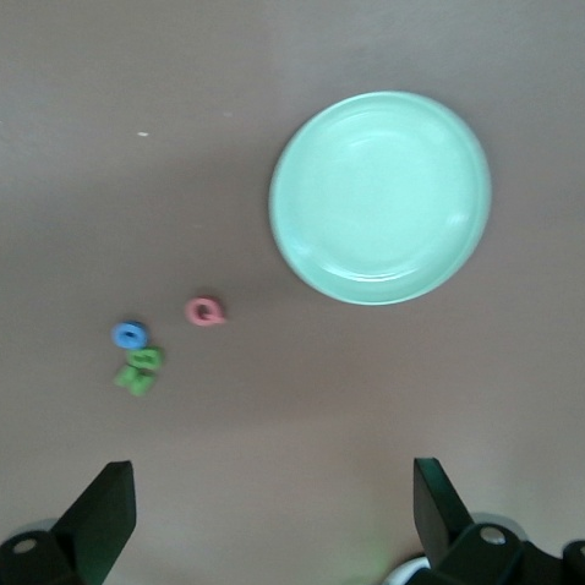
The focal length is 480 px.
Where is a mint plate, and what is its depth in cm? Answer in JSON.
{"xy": [382, 197], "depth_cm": 45.6}
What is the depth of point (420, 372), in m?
0.535
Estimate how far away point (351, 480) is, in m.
0.595
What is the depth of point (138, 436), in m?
0.571
